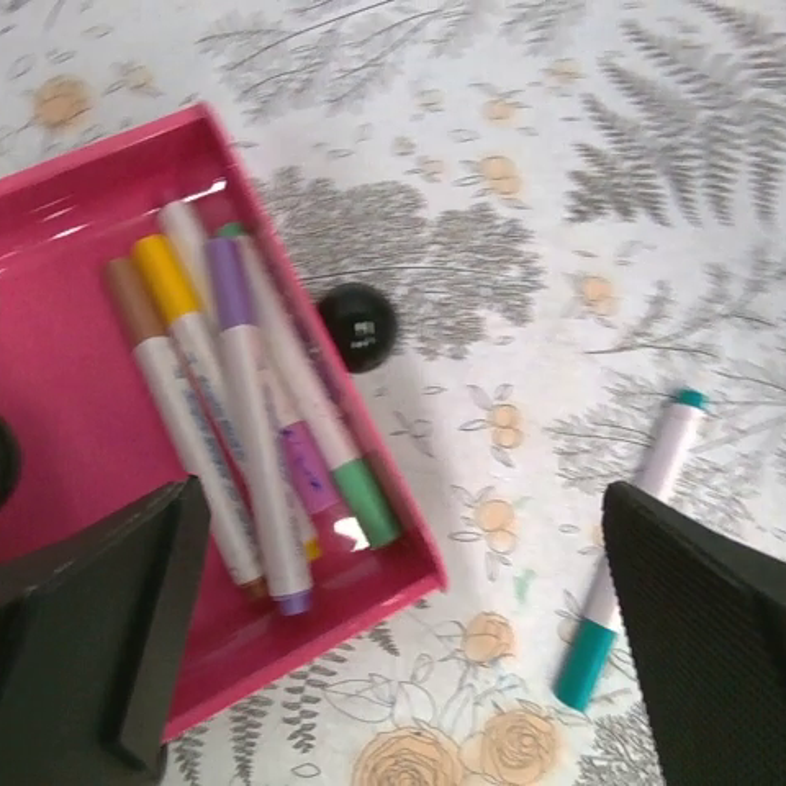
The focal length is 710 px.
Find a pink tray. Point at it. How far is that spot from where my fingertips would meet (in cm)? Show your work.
Where the fingertips would meet: pixel (400, 489), depth ≈ 14.9 cm
Pink tray: pixel (28, 233), depth ≈ 23.6 cm
Forward = object depth − fingertip depth = 23.6 − 14.9 = 8.7 cm
Right of the fingertips ≈ -12.7 cm
Down from the fingertips ≈ -7.5 cm
Distance = √(forward² + right² + down²) = √(8.7² + (-12.7)² + (-7.5)²) = 17.1 cm
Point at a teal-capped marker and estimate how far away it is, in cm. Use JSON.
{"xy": [598, 629], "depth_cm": 25.0}
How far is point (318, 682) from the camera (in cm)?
24.7
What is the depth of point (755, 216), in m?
0.28
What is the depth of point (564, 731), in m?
0.25
